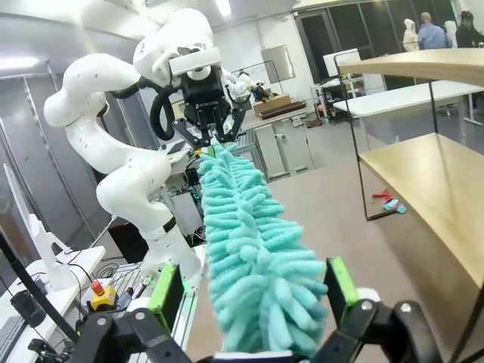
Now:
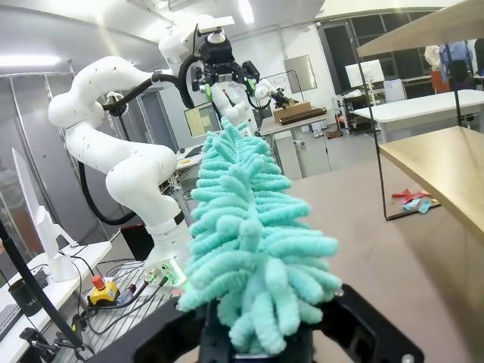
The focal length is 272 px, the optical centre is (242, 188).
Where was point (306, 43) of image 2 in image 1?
[284, 33]
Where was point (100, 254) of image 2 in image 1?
[95, 260]
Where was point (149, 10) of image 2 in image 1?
[126, 8]
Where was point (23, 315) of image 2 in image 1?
[28, 326]
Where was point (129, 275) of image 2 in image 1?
[125, 278]
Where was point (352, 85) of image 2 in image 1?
[331, 74]
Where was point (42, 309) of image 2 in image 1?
[47, 319]
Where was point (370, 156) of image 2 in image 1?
[349, 148]
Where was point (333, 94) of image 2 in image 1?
[312, 83]
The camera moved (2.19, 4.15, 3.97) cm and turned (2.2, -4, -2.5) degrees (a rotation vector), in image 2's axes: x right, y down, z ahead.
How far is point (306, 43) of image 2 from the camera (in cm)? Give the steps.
Same point in image 1: (284, 33)
Lens distortion: too large to triangulate
Depth ~ 583.5 cm
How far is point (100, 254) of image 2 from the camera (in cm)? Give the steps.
Same point in image 1: (95, 260)
Lens distortion: too large to triangulate
Depth ~ 90.5 cm
